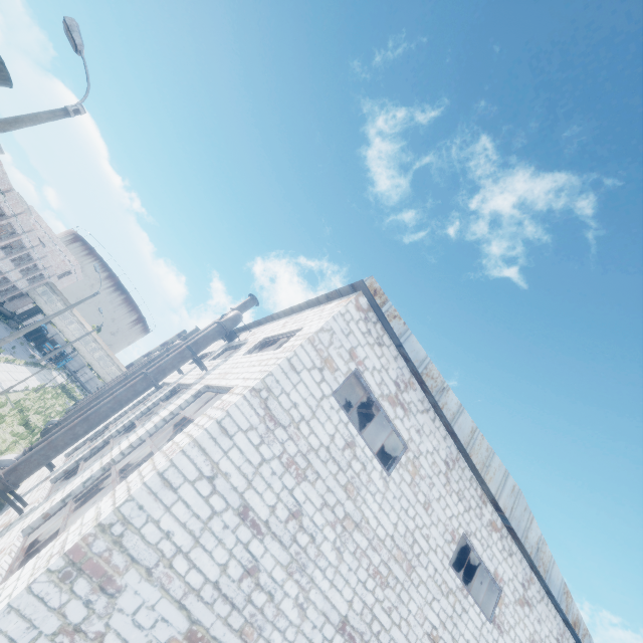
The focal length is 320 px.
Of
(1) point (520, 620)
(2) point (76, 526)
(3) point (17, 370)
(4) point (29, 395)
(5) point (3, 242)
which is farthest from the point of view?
(5) point (3, 242)

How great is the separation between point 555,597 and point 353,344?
12.4m

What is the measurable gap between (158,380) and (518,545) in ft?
45.6

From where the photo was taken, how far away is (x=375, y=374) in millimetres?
8852

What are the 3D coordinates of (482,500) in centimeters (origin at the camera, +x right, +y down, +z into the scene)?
(533, 593, 1062)

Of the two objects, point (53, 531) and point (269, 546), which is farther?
point (53, 531)

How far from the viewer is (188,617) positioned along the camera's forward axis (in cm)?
566

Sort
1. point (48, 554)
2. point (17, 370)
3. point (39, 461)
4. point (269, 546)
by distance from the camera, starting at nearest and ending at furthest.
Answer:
point (48, 554) → point (269, 546) → point (39, 461) → point (17, 370)

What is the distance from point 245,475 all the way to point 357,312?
4.79m

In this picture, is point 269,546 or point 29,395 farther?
point 29,395

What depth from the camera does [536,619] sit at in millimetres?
11289

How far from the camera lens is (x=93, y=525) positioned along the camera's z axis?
17.0ft

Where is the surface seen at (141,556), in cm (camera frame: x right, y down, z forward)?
(-304, 395, 541)

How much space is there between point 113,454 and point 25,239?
4008cm

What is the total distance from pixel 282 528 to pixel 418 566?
452cm

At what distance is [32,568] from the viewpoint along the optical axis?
510cm

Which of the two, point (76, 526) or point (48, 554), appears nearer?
point (48, 554)

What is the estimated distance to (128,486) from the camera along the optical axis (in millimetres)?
5871

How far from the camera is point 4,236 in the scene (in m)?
33.2

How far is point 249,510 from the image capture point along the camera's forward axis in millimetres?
6488

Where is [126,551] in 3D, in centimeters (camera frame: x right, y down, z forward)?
(-323, 379, 531)

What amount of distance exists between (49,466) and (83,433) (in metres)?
4.43

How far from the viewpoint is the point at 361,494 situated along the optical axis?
802 cm
